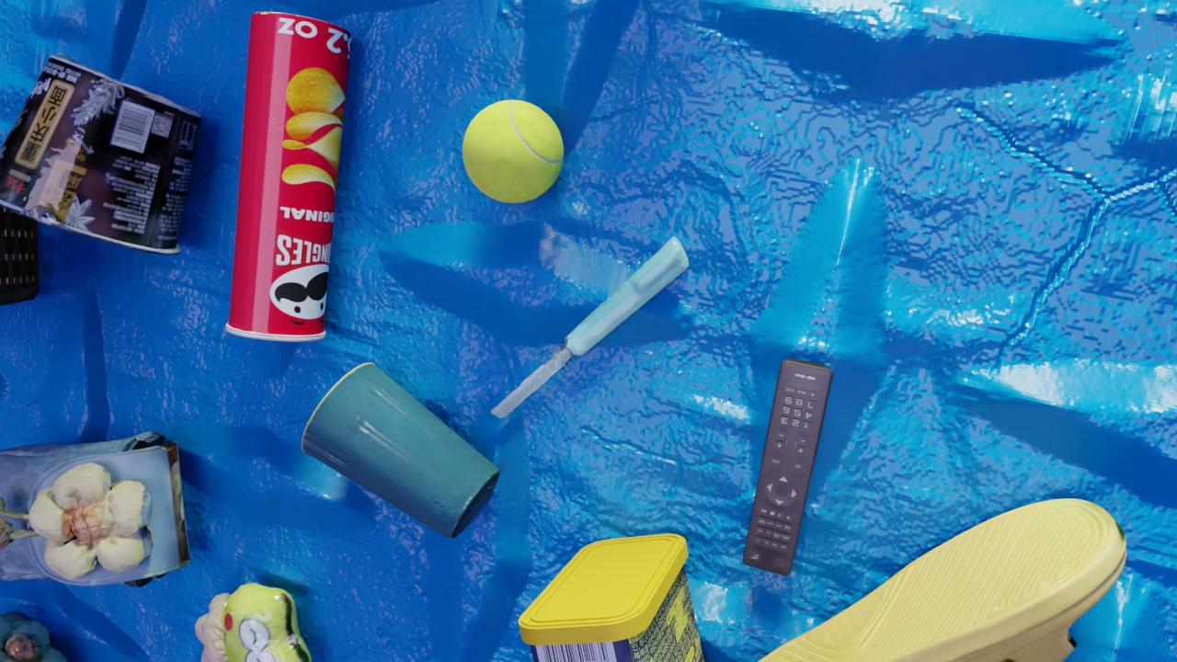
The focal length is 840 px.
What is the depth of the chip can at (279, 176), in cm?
60.4
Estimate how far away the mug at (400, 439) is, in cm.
59.1
